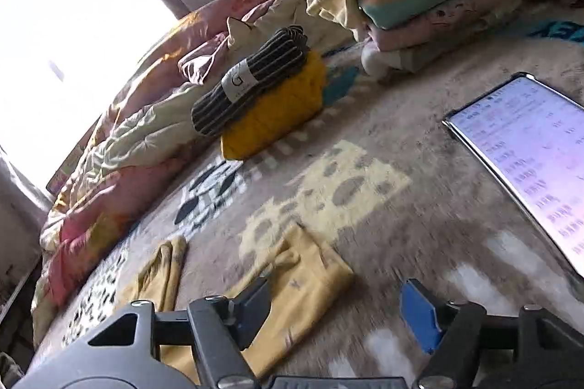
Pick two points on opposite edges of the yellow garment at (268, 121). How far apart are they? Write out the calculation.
True size ~ 18.7 cm
Edge pixels: (227, 159), (326, 70)
Size in the image = sqrt((326 - 227)**2 + (159 - 70)**2) = 133 px
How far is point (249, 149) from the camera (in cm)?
46.2
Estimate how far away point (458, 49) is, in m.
0.316
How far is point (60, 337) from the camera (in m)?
0.580
